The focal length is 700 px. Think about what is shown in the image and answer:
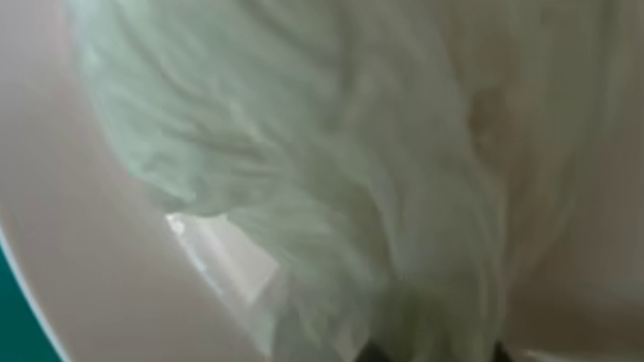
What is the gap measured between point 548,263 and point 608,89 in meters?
0.027

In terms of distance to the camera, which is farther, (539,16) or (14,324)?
(14,324)

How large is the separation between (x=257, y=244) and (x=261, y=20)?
0.033 metres

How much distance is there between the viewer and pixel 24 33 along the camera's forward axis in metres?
0.101

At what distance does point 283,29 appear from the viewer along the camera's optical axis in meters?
0.095

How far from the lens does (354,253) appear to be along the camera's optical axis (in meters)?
0.099

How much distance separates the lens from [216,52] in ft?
0.323

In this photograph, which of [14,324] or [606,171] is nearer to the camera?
[606,171]

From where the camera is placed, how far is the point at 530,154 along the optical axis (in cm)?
9.4

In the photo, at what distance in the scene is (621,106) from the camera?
8.9 centimetres

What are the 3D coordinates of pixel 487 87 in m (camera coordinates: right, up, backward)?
(0.023, 0.013, -0.093)

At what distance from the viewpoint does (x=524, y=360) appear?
0.104 meters

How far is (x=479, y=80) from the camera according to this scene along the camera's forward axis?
0.093 m

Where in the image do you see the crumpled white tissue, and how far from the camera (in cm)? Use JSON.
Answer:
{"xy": [330, 72], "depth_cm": 9.6}

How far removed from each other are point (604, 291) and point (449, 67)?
0.039 m

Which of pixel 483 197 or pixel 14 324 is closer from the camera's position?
pixel 483 197

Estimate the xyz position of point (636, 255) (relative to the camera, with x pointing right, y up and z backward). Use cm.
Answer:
(4.4, -1.0, -9.3)

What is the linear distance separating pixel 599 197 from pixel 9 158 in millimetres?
81
